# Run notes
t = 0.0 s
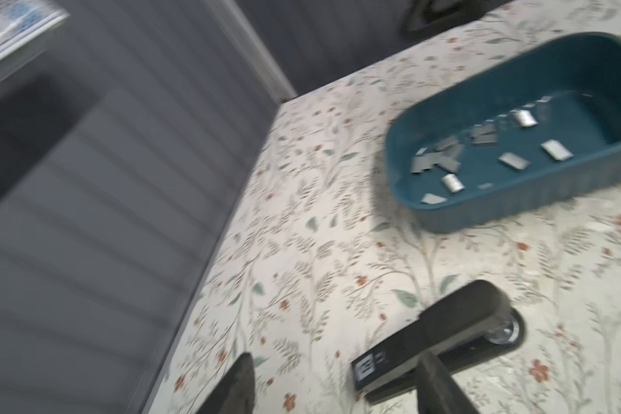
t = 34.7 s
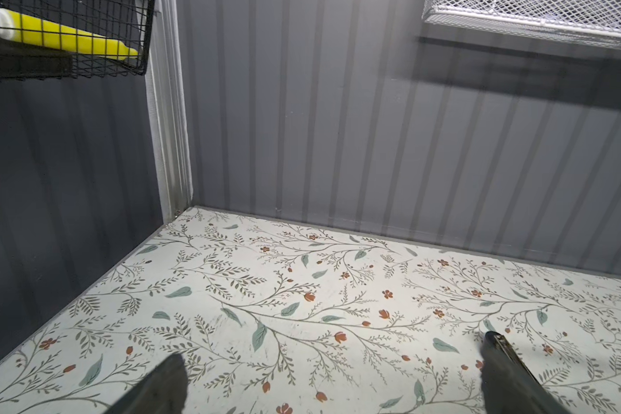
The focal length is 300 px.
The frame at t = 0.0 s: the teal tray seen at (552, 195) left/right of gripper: right
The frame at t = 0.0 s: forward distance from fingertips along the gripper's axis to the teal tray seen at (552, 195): 0.189 metres
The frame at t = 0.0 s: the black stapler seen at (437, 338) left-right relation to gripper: right
